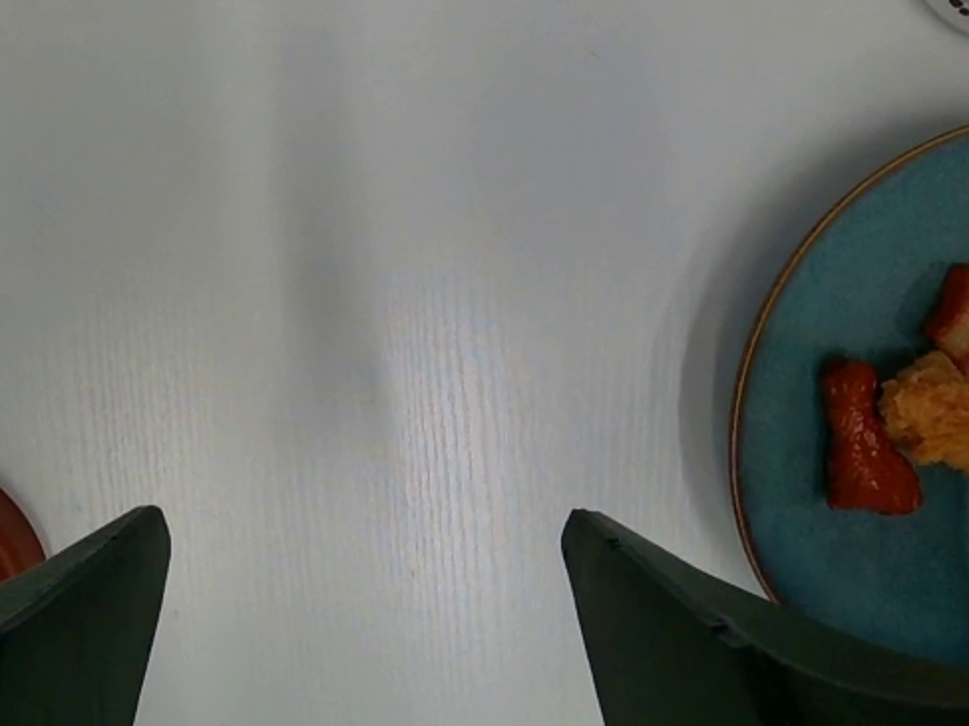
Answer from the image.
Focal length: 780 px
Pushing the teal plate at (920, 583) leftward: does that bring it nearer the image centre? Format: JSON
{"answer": "yes"}
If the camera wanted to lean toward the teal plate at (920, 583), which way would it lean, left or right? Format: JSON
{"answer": "right"}
